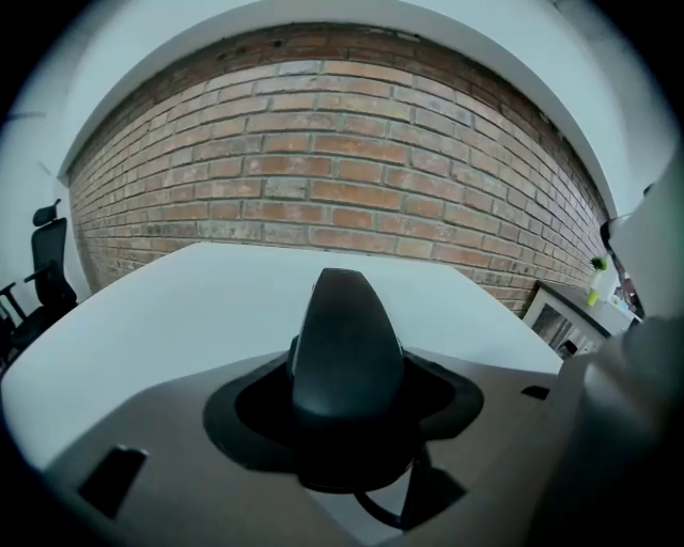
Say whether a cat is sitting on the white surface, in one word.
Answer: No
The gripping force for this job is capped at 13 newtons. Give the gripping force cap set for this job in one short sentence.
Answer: The gripping force is capped at 13 newtons.
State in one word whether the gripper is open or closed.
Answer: Closed
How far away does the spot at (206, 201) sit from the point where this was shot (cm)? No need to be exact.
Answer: 35 cm
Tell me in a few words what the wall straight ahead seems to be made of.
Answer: Reddish-brown bricks and mortar
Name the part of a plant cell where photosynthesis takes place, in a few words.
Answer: The chloroplast
